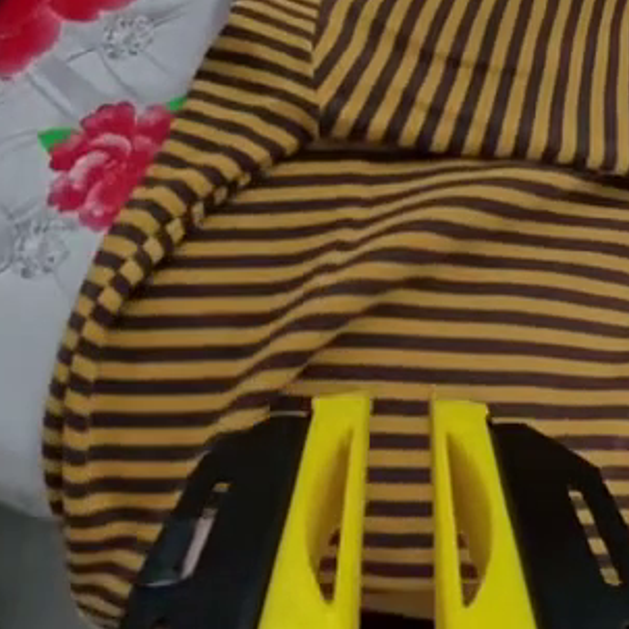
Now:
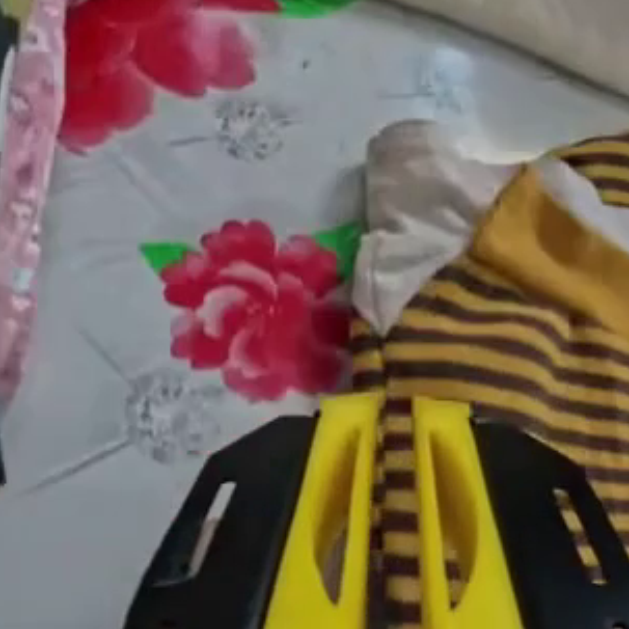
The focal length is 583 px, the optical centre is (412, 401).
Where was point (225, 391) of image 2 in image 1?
[78, 225]
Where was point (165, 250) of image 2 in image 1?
[54, 134]
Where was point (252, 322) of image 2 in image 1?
[106, 176]
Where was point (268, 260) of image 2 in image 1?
[128, 128]
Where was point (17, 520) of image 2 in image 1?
out of view
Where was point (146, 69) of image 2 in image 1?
[57, 8]
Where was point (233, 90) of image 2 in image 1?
[120, 8]
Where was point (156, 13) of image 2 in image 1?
out of view
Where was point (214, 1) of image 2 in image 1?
out of view
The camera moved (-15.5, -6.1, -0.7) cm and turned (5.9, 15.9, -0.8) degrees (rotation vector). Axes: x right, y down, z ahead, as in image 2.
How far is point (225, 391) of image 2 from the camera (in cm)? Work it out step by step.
Match in image 1: (78, 225)
Lens distortion: too large to triangulate
Estimated depth ≈ 20.9 cm
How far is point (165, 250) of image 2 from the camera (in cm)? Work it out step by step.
Match in image 1: (54, 134)
Lens distortion: too large to triangulate
Estimated depth ≈ 21.4 cm
